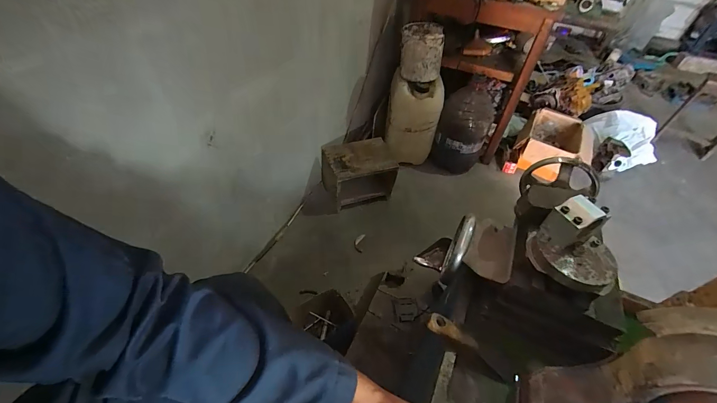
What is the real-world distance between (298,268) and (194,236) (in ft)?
1.290

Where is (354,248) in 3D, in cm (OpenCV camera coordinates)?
(-1.6, 19.4, 128.2)

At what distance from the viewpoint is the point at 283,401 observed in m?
0.308

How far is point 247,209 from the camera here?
1.129 meters

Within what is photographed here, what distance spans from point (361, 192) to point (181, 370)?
3.558ft

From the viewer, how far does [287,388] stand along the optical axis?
11.96 inches

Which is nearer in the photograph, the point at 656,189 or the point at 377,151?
the point at 377,151

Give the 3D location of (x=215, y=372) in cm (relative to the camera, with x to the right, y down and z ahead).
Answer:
(-13.8, 16.4, 30.0)

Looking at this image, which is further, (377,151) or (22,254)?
(377,151)

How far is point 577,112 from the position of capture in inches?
70.24

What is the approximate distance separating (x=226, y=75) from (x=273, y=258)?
0.736 meters

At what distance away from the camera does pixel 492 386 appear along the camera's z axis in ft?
1.571

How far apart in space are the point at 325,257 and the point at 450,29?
1303mm

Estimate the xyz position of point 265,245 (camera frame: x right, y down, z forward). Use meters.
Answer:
(-0.371, 0.174, 1.242)

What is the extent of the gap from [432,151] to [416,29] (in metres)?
0.562

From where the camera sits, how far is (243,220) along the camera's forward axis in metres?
1.143

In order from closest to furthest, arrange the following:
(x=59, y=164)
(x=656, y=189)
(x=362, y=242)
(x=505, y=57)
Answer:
1. (x=59, y=164)
2. (x=362, y=242)
3. (x=505, y=57)
4. (x=656, y=189)

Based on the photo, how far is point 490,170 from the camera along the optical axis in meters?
1.629

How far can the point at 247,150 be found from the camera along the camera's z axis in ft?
3.175

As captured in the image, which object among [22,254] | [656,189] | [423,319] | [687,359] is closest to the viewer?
[22,254]

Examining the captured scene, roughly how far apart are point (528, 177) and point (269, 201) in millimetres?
855

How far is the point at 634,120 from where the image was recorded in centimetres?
170.7

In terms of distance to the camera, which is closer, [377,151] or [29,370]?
[29,370]
